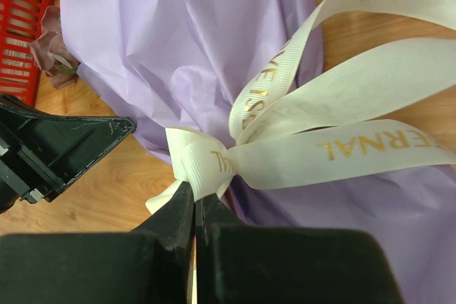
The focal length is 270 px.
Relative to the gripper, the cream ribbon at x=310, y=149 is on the right.
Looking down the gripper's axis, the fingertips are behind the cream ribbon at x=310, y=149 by 0.008 m.
